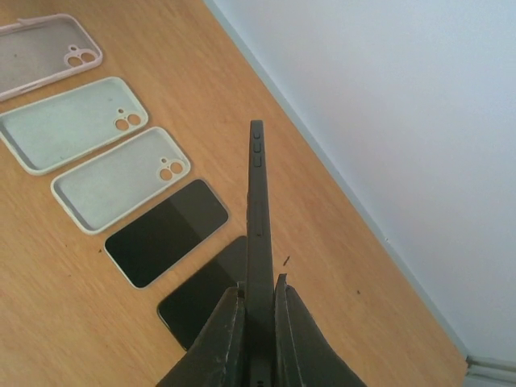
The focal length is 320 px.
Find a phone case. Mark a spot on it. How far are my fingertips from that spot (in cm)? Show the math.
Where the fingertips would meet: at (257, 303), depth ≈ 9.5 cm
Phone case: at (47, 133), depth ≈ 35.1 cm
Ahead = object depth - fingertip depth = 35.1 - 9.5 = 25.6 cm
Right of the fingertips ≈ -23.4 cm
Down from the fingertips ≈ -9.8 cm
Straight-line distance = sqrt(ahead^2 + right^2 + down^2) = sqrt(25.6^2 + (-23.4)^2 + (-9.8)^2) = 36.0 cm
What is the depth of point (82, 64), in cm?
39.0
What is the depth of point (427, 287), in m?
0.586
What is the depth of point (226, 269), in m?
0.401
